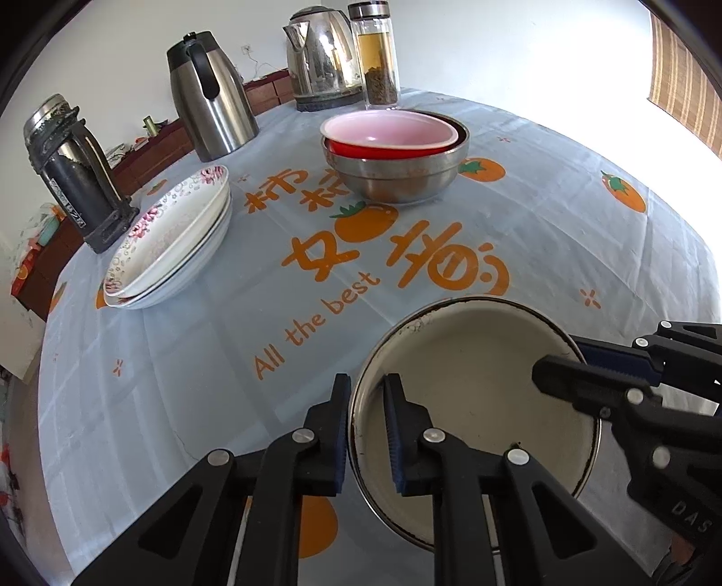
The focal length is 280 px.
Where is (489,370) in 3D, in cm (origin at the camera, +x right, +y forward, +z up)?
(5.9, 11.9, -2.8)

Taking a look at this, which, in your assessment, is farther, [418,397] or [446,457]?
[418,397]

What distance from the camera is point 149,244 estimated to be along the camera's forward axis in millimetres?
250

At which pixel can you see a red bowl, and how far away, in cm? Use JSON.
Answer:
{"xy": [357, 151], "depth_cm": 17.3}

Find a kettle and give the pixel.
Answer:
(323, 57)

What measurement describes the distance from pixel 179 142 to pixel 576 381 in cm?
226.2

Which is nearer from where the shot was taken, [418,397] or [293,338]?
[418,397]

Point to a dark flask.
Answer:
(72, 171)

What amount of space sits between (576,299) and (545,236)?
2.49 inches

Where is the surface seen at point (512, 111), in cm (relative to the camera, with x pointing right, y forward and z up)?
(27.7, 36.1, 37.2)

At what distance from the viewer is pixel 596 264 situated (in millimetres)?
169

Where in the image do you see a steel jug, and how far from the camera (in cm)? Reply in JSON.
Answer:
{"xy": [211, 97], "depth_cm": 28.6}

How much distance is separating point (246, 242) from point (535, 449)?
0.268 metres

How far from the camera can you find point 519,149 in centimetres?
27.8

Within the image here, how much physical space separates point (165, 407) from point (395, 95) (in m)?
0.529

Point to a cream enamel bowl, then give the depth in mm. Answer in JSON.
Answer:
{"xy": [473, 383], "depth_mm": 121}

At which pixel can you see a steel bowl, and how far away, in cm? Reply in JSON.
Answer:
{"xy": [406, 180], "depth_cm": 18.5}

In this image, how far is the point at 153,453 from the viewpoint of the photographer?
138 millimetres

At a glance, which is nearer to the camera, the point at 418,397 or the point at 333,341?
the point at 418,397

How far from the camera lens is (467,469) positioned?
0.200 ft

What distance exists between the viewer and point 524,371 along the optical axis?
0.112 m

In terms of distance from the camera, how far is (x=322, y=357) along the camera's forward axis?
0.541ft

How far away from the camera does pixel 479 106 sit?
38.4cm
